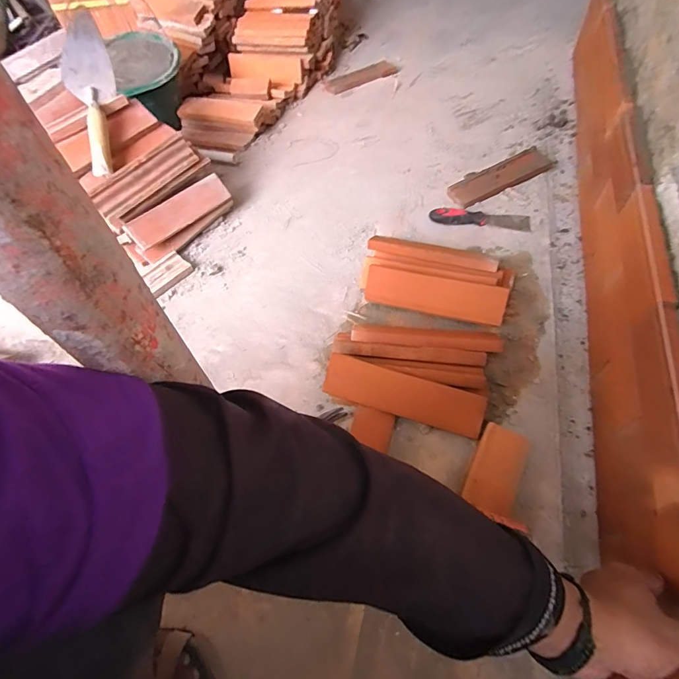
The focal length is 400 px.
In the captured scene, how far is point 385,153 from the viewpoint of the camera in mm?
1037

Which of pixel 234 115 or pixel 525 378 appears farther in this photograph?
pixel 234 115

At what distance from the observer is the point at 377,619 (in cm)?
45.8

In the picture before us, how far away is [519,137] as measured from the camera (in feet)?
3.282

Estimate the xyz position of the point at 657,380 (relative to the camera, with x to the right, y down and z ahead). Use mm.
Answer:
(352, 46, 442)

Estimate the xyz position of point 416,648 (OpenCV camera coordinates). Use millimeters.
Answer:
(88, 350, 441)

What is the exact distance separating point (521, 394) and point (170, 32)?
52.96 inches

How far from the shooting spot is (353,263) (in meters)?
0.808

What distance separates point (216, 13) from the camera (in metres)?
1.223

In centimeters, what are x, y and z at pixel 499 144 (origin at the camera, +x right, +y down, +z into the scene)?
(39.4, -48.0, 99.6)

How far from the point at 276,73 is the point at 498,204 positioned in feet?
2.662

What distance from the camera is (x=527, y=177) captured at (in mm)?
893

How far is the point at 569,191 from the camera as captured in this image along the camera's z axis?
0.888 metres

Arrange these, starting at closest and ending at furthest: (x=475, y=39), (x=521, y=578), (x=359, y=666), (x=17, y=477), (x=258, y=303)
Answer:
(x=17, y=477), (x=521, y=578), (x=359, y=666), (x=258, y=303), (x=475, y=39)

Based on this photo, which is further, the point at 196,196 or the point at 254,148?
the point at 254,148

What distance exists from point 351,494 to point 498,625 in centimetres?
14.1

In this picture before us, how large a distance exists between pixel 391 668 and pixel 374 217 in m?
0.774

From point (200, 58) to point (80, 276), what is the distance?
1417 mm

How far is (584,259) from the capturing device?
748mm

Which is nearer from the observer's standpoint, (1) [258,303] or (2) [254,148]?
(1) [258,303]

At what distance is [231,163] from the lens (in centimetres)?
104.7

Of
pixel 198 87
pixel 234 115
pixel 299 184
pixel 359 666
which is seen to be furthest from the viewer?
pixel 198 87

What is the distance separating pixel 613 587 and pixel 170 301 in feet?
2.569
